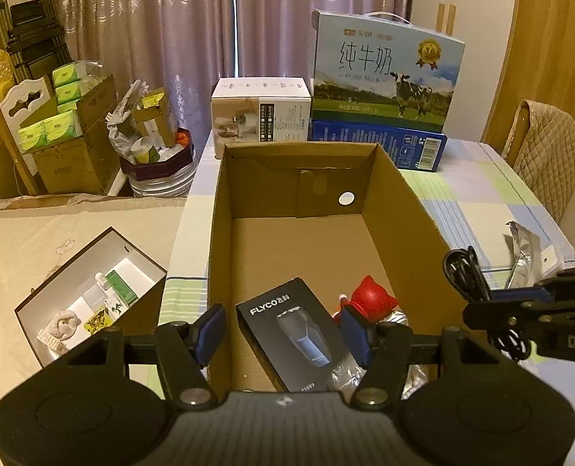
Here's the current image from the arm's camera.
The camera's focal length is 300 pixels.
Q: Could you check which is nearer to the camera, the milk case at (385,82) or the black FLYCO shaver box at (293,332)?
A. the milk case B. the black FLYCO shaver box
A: B
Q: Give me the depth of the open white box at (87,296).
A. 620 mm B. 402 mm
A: A
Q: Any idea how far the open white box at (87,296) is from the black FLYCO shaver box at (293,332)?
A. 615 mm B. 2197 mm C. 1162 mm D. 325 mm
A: A
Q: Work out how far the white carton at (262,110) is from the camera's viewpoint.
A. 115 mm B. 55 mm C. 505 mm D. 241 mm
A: C
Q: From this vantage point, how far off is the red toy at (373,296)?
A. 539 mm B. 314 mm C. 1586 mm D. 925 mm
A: B
